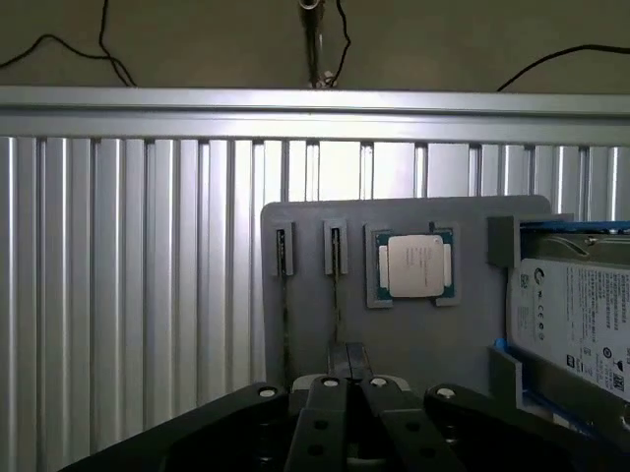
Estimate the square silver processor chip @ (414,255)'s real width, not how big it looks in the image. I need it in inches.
1.5 inches.
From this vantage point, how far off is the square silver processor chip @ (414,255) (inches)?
10.3 inches.
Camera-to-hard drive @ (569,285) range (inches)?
8.0 inches.
